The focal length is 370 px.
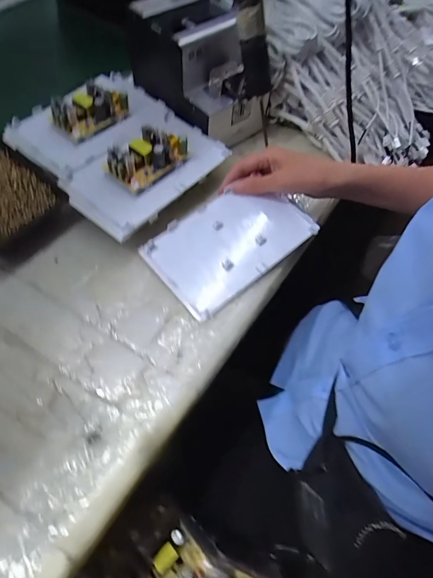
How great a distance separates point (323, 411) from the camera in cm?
45.6

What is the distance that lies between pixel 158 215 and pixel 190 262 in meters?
0.07

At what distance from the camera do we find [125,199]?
441 millimetres

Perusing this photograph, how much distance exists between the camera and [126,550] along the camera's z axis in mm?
467

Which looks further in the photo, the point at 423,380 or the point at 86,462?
the point at 86,462

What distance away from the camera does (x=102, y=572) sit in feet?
1.48

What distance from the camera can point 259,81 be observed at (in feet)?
1.69

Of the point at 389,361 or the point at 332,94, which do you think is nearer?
the point at 389,361

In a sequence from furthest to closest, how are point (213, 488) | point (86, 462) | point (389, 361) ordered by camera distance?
point (213, 488), point (86, 462), point (389, 361)

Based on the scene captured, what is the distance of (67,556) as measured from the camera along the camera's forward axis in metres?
0.31

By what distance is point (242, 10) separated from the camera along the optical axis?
0.44m

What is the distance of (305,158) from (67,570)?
1.564ft

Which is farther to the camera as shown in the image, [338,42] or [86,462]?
[338,42]

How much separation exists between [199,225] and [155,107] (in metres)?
0.20

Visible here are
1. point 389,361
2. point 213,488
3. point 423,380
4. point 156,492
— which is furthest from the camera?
point 213,488

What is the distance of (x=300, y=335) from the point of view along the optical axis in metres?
0.58

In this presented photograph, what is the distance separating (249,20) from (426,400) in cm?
45.1

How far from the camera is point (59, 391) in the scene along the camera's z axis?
37.7cm

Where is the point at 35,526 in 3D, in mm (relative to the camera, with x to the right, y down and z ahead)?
(-153, 201, 316)

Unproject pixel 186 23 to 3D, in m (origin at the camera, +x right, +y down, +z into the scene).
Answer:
(-0.041, -0.361, 0.509)

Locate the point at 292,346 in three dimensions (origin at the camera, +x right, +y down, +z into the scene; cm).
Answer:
(12.0, 9.0, 58.5)

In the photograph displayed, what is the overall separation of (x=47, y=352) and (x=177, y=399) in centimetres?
15.0

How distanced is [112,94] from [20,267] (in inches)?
10.46
